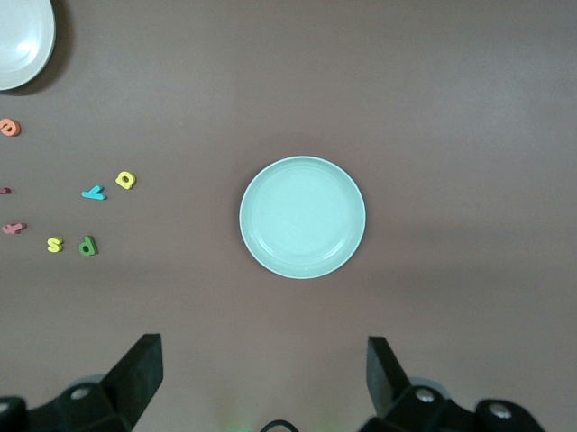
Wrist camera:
The approach depth from the fingertips to the green plate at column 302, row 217 is about 410 millimeters.
For the jaws to point directly at the green plate, the camera frame direction is up.
Relative to the gripper, the green plate is on the right.
